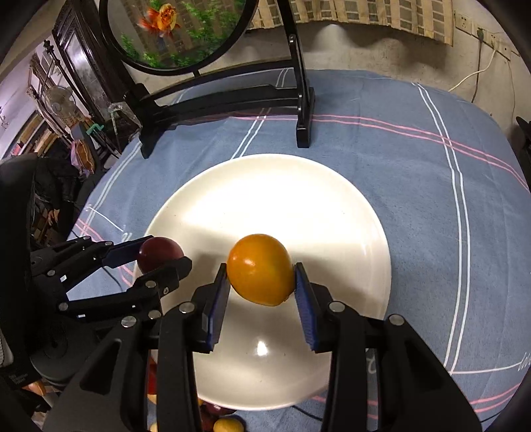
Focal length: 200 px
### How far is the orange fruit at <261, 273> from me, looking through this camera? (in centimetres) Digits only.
9.7

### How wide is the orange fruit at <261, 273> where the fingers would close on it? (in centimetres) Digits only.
3.5

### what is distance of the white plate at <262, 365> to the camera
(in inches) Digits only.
5.5

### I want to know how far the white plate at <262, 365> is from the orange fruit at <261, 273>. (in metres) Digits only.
0.108

